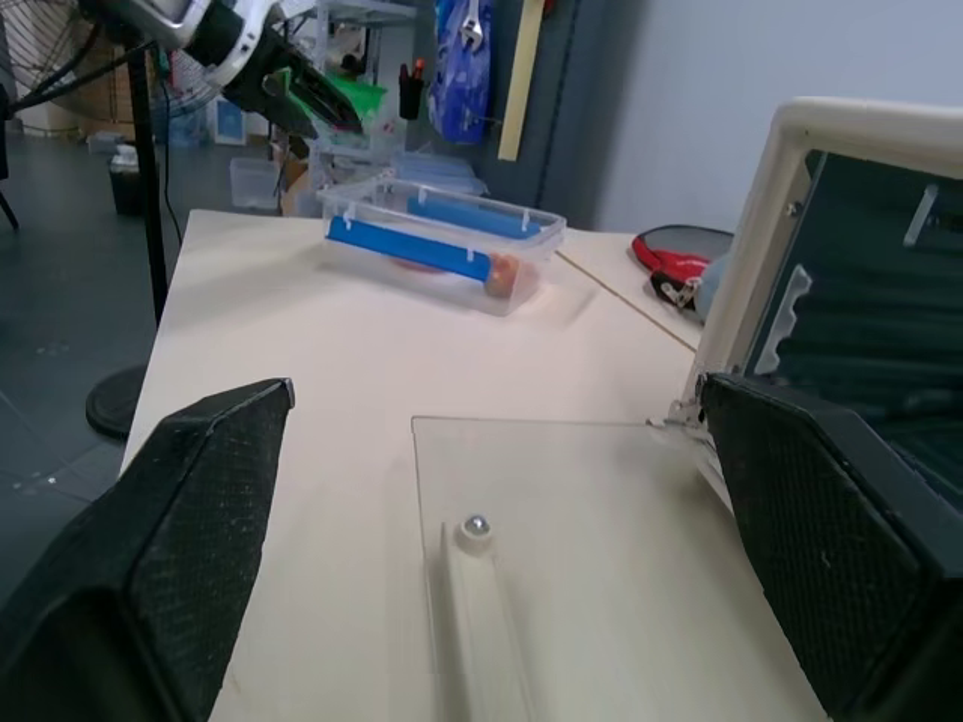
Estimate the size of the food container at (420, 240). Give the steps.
Real size ≈ 18.6 cm
Edge pixels: (329, 220), (544, 269)
Size in pixels = √((544 − 329)² + (269 − 220)²) = 221 px
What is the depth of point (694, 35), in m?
0.92
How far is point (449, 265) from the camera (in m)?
0.46
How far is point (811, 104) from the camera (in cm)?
22.6
